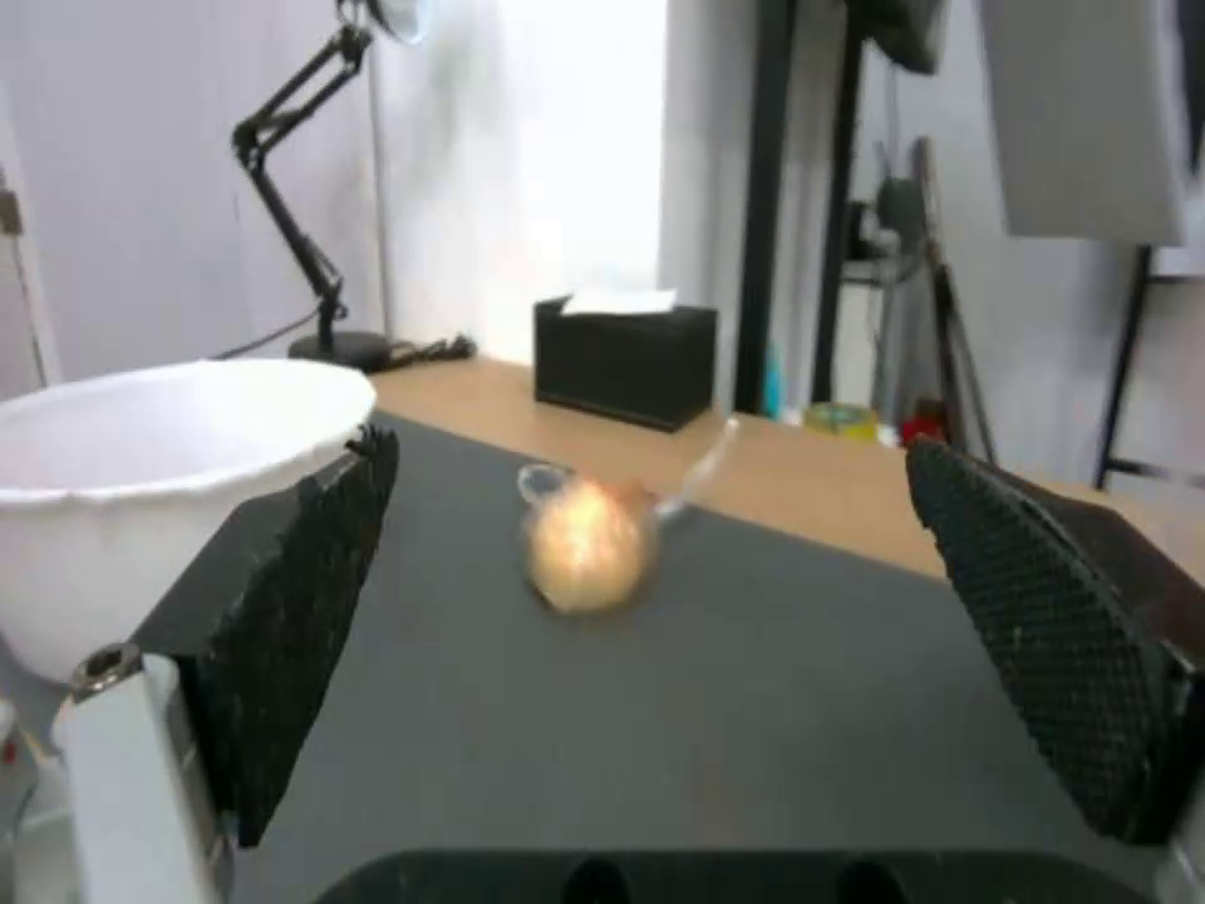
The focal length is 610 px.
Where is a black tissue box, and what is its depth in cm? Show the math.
Pixel: (642, 368)
Opposite edges: (535, 358), (713, 371)
Apparent size = sqrt((713 - 535)^2 + (371 - 358)^2) = 178 px
True size: about 22.2 cm
Depth = focal length * true size / apparent size = 610 * 22.2 / 178 = 76.1 cm
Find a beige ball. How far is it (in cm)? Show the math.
Pixel: (591, 538)
Opposite edges: (529, 546), (654, 546)
Apparent size = 654 - 529 = 125 px
True size: about 8.5 cm
Depth = focal length * true size / apparent size = 610 * 8.5 / 125 = 41.5 cm
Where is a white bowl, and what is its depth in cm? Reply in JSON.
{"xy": [127, 466], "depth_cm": 43.1}
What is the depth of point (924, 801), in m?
0.290
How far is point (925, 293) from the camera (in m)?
2.574
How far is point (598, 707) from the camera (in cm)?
34.0
